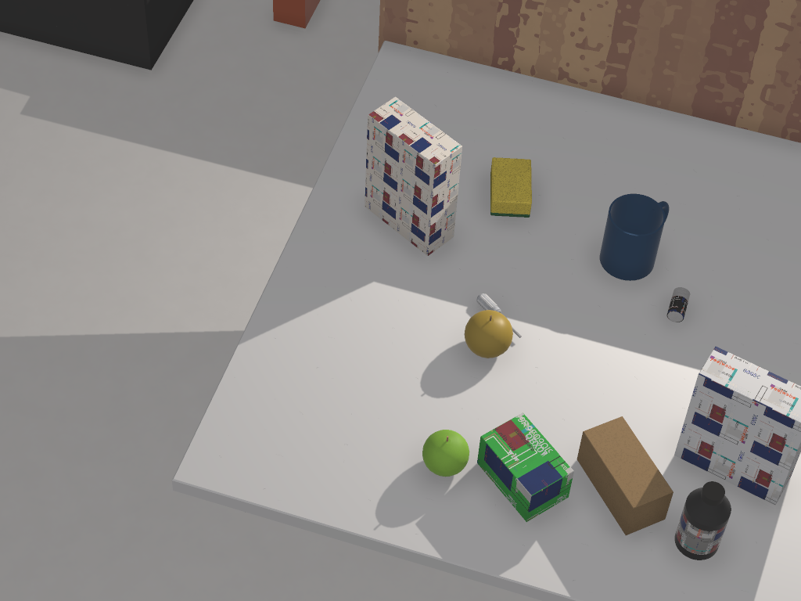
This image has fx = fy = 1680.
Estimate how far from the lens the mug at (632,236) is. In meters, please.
2.52 m
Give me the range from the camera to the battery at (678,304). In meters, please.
2.54 m
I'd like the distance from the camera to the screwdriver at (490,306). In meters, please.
2.54 m
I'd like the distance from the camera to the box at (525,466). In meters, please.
2.30 m
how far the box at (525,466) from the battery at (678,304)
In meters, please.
0.42 m
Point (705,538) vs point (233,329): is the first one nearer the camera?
yes
